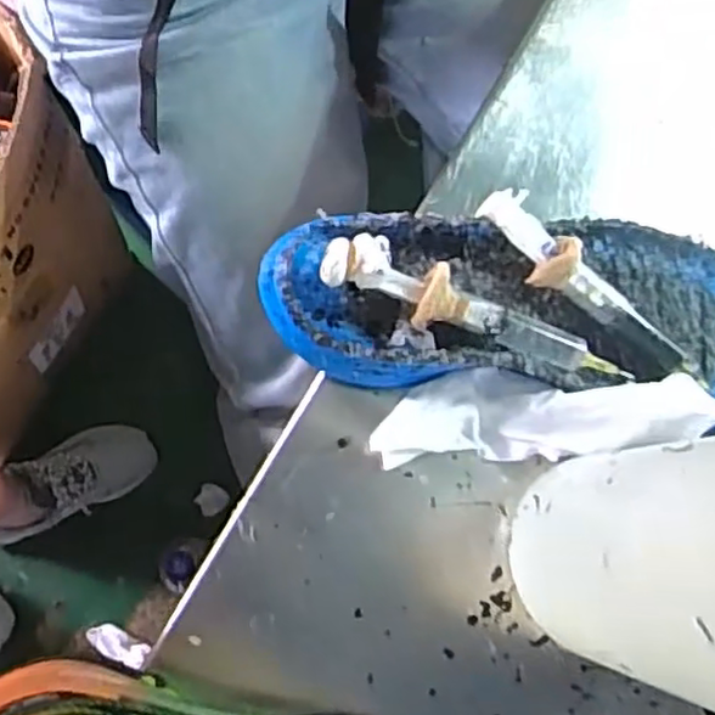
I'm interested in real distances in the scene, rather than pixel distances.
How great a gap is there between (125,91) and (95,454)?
23.95 inches

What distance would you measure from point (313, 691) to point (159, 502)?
27.98 inches

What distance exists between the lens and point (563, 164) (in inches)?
18.50

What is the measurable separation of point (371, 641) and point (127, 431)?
0.750 metres

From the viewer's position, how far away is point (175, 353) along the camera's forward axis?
106.1 centimetres

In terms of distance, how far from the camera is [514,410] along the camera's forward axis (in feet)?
1.359

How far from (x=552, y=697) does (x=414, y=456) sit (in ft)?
0.411

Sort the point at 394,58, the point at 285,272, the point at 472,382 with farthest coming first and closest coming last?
the point at 394,58
the point at 472,382
the point at 285,272

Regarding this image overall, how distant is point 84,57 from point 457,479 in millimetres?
410

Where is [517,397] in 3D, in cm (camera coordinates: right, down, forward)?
(7.7, 1.8, 41.4)

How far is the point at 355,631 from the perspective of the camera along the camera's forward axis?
40.2cm

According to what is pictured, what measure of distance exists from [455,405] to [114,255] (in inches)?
31.19

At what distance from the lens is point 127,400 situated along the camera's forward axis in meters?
1.075

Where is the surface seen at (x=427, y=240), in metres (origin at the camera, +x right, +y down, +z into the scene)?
(0.035, -0.060, 0.414)

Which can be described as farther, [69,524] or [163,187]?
[69,524]

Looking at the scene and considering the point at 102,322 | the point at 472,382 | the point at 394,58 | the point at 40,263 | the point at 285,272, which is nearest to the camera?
the point at 285,272

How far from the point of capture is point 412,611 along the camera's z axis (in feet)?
1.339

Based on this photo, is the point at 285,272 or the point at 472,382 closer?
the point at 285,272

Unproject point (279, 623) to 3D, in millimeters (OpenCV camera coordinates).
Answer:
(-38, 125, 397)

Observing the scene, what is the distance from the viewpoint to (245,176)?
63.5 centimetres

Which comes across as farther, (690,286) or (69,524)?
(69,524)

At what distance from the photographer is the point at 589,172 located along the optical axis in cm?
47.2

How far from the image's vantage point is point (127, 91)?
1.933ft
